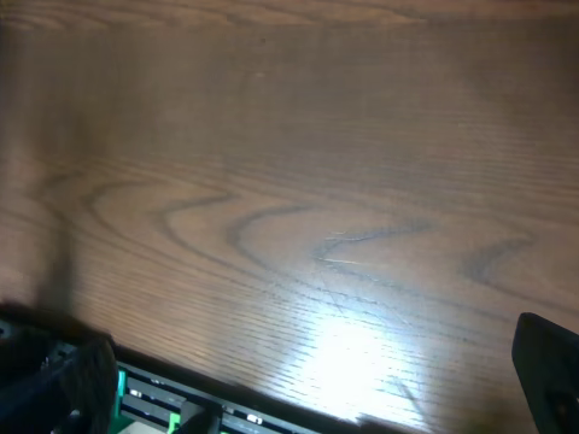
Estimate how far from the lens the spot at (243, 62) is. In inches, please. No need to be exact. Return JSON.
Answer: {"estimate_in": 16}
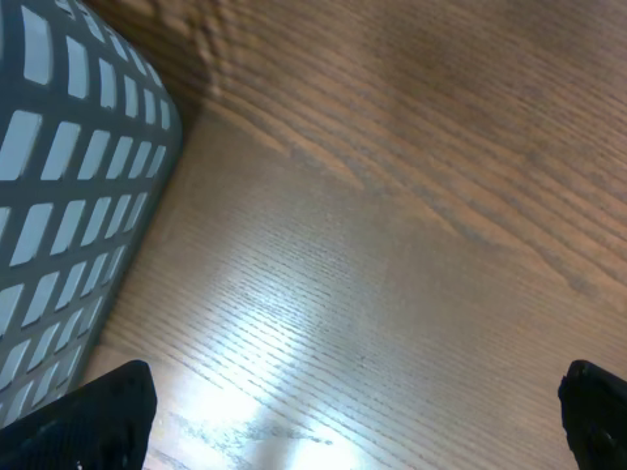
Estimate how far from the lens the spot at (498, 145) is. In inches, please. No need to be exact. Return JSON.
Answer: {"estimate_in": 11}
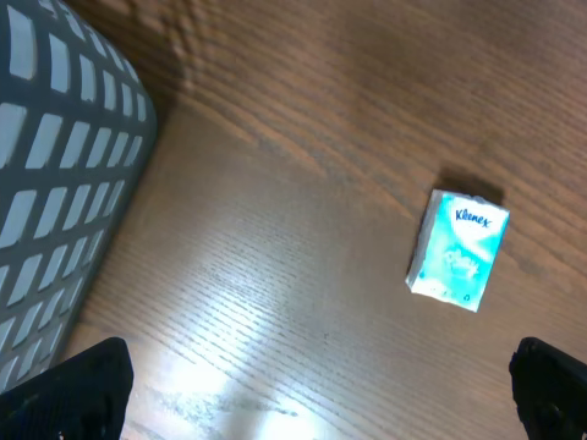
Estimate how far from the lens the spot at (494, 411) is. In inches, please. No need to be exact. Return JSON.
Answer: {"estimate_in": 12}
